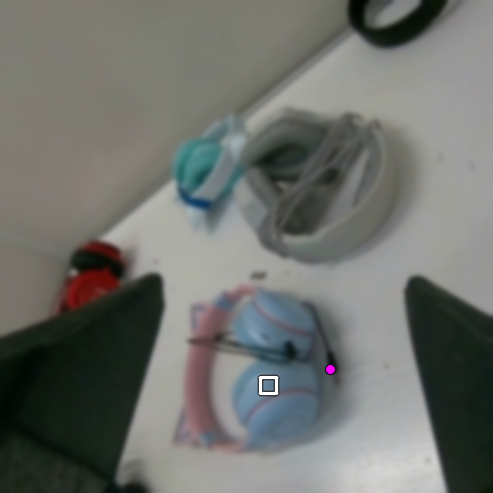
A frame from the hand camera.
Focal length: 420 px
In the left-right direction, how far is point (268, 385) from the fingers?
2.1 cm to the left.
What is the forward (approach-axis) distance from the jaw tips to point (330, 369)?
Still 8.0 cm.
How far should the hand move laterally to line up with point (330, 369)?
Should be 3.6 cm to the right.
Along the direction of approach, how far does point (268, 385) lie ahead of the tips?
5.2 cm.
